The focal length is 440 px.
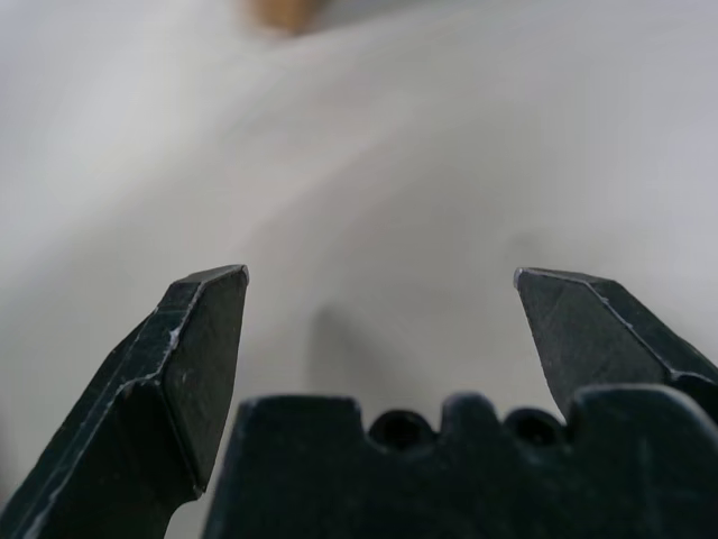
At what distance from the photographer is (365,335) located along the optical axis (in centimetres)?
12.3

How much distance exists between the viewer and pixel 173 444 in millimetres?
62

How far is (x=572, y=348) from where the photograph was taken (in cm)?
8.0

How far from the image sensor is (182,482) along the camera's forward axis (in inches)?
2.57

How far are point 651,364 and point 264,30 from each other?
197 mm

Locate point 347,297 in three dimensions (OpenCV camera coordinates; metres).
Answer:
(-0.002, 0.008, 0.129)

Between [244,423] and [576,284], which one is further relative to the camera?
[576,284]

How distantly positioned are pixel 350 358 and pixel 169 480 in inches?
2.49

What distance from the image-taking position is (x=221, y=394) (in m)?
0.08

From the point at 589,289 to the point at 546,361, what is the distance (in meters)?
0.02

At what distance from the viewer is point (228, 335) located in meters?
0.09

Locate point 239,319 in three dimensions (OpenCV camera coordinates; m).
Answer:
(-0.025, 0.011, 0.097)

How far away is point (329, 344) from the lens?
0.12 metres

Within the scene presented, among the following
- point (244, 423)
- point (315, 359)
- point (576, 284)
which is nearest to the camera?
point (244, 423)

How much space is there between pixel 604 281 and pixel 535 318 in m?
0.02

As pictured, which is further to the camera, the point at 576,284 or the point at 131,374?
the point at 576,284

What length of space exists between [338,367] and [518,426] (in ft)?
0.22

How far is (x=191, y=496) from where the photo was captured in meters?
0.07

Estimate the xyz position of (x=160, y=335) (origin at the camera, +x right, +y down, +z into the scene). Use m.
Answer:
(-0.028, 0.010, 0.064)

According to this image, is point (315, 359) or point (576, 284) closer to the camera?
point (576, 284)

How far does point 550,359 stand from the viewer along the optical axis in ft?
0.29

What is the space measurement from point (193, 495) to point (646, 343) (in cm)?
7.2

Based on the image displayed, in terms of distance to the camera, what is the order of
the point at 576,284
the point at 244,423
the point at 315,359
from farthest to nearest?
the point at 315,359, the point at 576,284, the point at 244,423
